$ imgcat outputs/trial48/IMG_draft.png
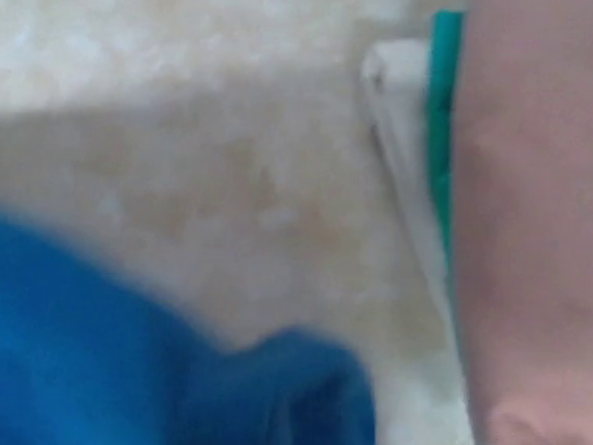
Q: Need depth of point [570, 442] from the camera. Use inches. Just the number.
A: 7.2
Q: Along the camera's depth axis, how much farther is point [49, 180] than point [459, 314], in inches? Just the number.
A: 3.5
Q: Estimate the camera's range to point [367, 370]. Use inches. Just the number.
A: 10.7
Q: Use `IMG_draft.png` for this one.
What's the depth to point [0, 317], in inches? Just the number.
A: 9.1
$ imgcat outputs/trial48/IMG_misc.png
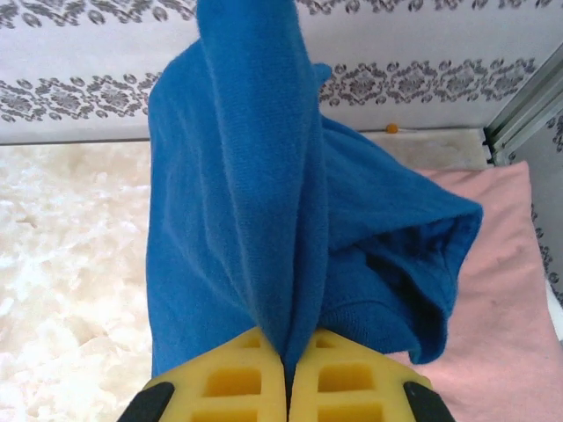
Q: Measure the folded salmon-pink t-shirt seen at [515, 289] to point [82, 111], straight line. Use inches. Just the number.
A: 20.3
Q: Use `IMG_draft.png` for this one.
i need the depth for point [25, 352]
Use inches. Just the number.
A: 9.0
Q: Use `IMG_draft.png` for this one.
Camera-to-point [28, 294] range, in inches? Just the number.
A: 9.4
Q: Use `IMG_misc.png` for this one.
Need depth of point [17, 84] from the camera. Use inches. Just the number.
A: 15.2
